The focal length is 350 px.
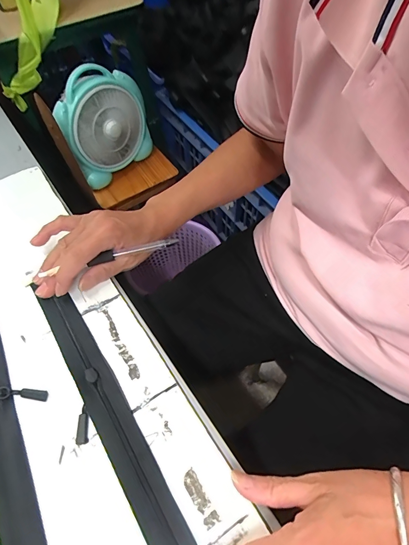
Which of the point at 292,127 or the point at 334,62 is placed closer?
the point at 334,62

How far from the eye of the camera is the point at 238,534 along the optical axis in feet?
0.851

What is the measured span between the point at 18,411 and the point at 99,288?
0.136 m

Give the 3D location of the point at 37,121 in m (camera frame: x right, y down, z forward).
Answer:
(-0.402, -0.364, 0.831)

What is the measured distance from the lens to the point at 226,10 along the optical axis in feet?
4.126

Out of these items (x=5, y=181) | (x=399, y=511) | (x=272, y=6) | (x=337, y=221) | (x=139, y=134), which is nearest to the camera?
(x=399, y=511)

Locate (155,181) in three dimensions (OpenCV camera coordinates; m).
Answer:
(-0.128, -0.237, 0.897)

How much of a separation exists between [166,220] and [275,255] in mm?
139

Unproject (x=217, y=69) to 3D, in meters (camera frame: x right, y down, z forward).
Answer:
(0.032, -0.503, 0.857)

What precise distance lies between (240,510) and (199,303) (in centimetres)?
27.6

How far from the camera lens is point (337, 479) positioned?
0.253 m

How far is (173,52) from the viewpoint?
4.822ft

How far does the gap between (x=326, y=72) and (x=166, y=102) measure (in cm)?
90.3

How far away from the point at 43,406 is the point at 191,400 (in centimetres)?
13.3

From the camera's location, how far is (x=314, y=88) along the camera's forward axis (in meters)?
0.251

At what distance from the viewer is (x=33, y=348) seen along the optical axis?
342 mm

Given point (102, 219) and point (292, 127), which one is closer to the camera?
point (292, 127)

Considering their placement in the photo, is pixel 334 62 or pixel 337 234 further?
pixel 337 234

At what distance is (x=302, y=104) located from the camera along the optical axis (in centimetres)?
26.4

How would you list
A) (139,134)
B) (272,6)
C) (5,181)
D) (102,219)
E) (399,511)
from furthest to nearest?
(139,134), (5,181), (102,219), (272,6), (399,511)

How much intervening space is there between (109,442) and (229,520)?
11.5cm

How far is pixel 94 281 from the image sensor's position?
36.5cm

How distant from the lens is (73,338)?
0.344 meters
